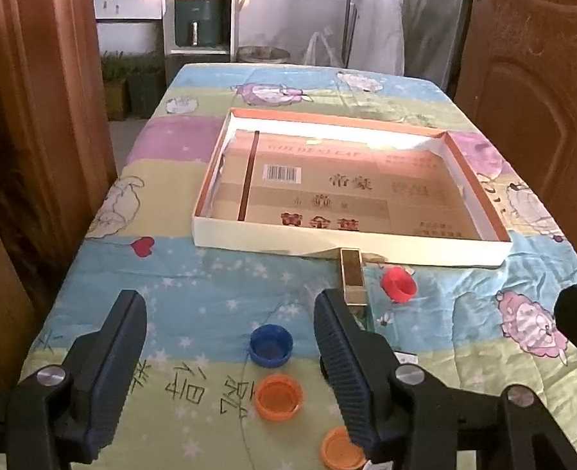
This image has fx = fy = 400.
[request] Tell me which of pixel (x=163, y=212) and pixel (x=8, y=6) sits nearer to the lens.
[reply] Pixel (x=8, y=6).
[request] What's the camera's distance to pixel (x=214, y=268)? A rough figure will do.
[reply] About 0.32 m.
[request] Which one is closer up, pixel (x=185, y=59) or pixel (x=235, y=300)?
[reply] Pixel (x=235, y=300).
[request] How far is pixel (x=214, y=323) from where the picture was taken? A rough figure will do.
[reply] About 0.28 m.
